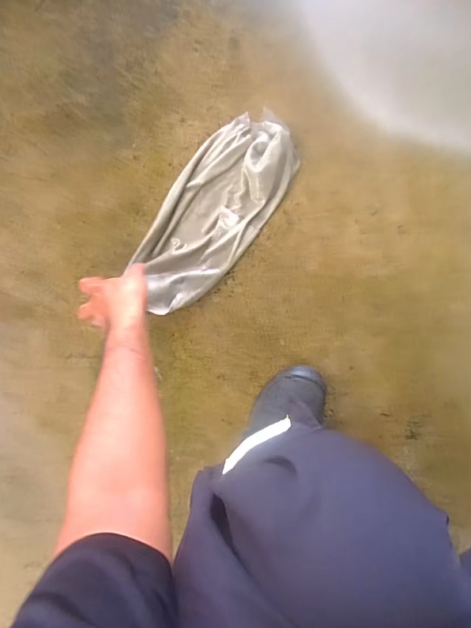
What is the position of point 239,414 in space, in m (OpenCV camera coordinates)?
(0.006, 0.168, 0.666)

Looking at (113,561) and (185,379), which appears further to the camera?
(185,379)

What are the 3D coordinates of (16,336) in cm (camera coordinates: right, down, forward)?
(-38.2, 3.9, 69.3)

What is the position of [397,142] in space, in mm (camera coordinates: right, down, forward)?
(271, -288, 667)

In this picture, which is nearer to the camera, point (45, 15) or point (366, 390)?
point (366, 390)

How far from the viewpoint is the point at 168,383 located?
26.90 inches

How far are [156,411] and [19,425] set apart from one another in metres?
0.384

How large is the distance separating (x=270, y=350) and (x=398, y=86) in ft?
1.656

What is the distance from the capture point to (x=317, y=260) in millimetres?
678

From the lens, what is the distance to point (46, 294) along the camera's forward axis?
69.2 centimetres

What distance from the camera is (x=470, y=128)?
662 millimetres

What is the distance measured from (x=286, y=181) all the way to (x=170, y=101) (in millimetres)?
261

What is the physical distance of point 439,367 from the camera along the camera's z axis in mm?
658

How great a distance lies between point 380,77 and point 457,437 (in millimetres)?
626

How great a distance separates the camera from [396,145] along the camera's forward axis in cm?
66.6

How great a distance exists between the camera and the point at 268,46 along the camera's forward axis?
2.344 feet

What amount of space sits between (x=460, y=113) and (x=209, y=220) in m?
0.457

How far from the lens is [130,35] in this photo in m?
0.737

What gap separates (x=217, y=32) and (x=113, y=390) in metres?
0.678

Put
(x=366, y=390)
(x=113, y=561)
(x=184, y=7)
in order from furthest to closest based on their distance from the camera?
(x=184, y=7) → (x=366, y=390) → (x=113, y=561)

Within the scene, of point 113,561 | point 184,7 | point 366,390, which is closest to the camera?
point 113,561

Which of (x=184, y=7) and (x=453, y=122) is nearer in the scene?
(x=453, y=122)

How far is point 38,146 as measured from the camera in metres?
0.727
